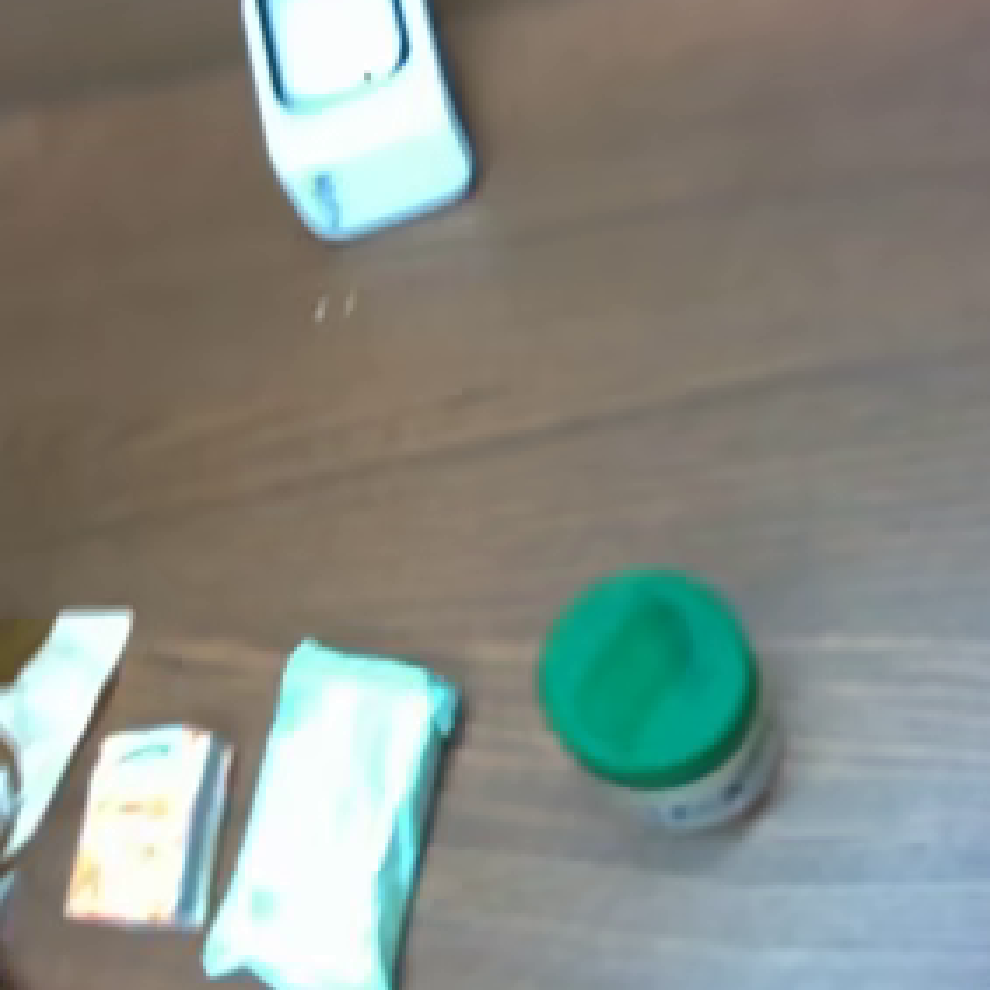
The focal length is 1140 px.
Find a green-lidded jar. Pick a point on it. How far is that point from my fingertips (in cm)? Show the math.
Where the fingertips would meet: pixel (449, 988), depth ~ 9.5 cm
Green-lidded jar: pixel (652, 680), depth ~ 34.0 cm
Ahead = object depth - fingertip depth = 34.0 - 9.5 = 24.5 cm
Right of the fingertips ~ 6.0 cm
Down from the fingertips ~ -0.2 cm
Straight-line distance = sqrt(ahead**2 + right**2 + down**2) = sqrt(24.5**2 + 6.0**2 + (-0.2)**2) = 25.2 cm
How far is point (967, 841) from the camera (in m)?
0.36
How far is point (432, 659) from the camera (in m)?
0.46
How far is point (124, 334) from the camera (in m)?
0.61
